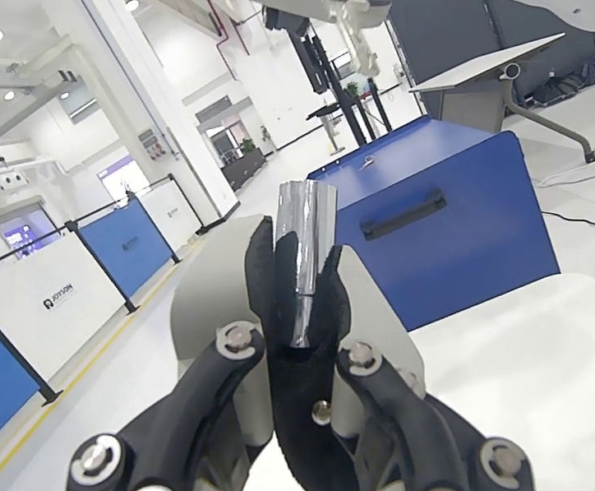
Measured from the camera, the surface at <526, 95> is 3.65 meters away.
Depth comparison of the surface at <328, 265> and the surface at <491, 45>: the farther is the surface at <491, 45>.
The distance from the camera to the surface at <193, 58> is 7.30 meters.
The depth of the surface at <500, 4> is 3.43 meters.
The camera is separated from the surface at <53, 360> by 3.25 meters.
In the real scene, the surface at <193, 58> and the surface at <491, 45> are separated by 5.49 meters, point to point.
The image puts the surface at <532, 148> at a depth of 2.85 meters.
